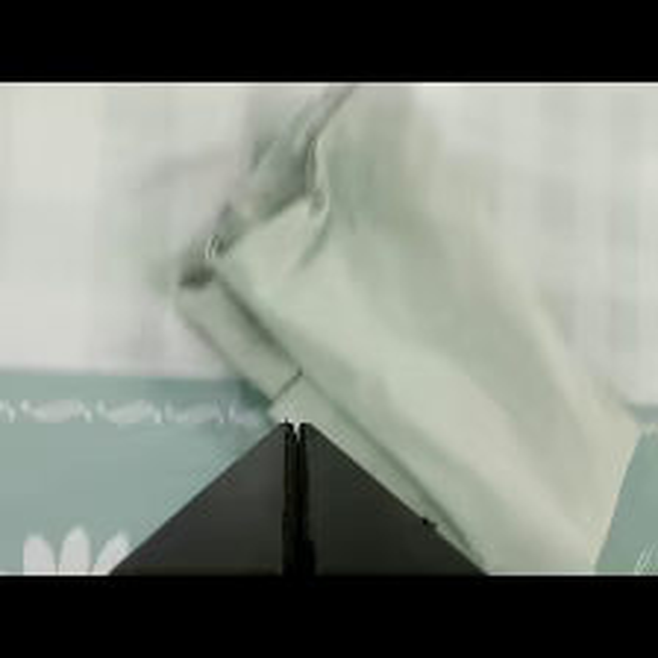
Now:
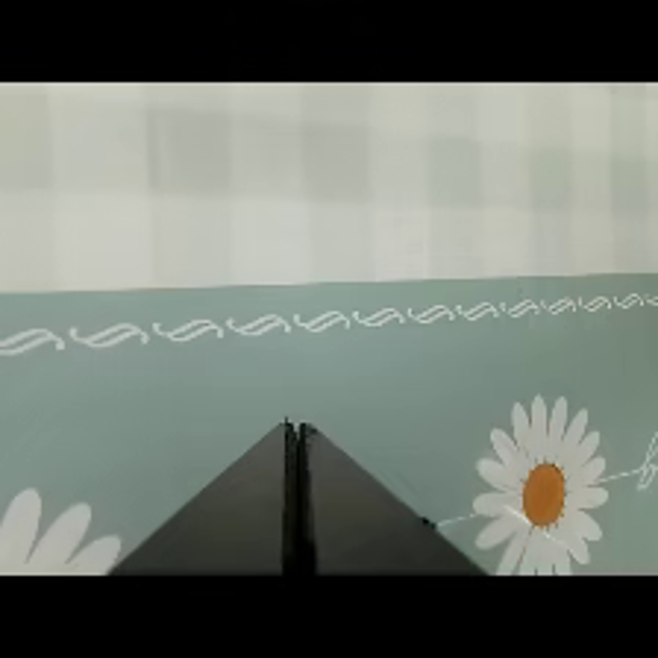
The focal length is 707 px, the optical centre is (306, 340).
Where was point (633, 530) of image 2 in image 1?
out of view
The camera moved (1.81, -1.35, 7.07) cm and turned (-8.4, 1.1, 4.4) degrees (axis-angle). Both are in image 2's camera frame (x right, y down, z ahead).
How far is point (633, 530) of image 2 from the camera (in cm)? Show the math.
In image 1: out of view, so can't triangulate
Estimated depth: about 46.6 cm
